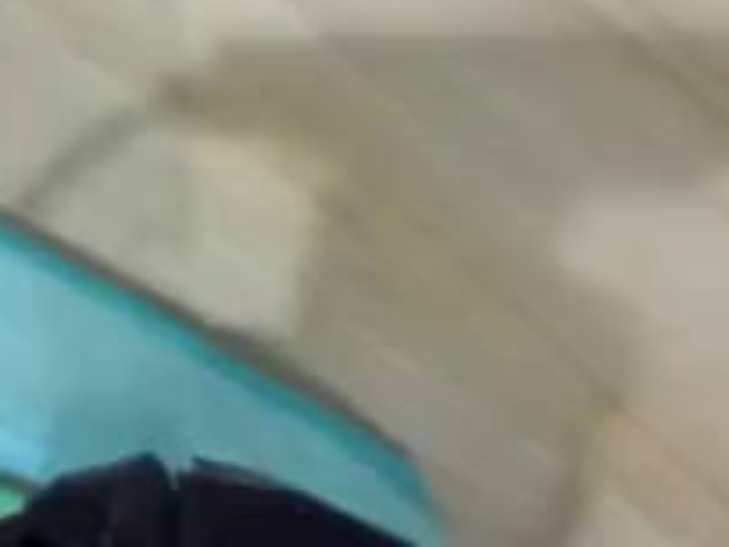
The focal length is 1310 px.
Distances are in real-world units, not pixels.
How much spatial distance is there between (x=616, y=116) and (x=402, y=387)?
0.284ft

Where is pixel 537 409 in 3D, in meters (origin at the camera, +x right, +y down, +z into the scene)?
(0.044, 0.036, 0.352)

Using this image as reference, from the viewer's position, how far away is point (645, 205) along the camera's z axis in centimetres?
35.0

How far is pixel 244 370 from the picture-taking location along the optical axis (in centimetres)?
32.4

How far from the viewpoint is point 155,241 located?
13.38 inches

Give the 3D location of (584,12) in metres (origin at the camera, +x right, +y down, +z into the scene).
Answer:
(0.053, -0.064, 0.345)

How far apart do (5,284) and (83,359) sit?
0.095 feet

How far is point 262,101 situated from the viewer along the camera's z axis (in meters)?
0.34

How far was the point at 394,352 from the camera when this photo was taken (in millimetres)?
347

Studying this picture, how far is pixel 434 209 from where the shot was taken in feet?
1.13

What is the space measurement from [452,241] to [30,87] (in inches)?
4.55

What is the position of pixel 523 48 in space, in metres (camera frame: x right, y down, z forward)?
(0.038, -0.056, 0.345)

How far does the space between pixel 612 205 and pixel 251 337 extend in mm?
98

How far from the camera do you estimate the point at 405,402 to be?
348mm

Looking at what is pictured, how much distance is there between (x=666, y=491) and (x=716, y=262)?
6.1cm

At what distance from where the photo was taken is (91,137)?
0.34 meters

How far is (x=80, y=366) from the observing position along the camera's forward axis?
27.3 cm
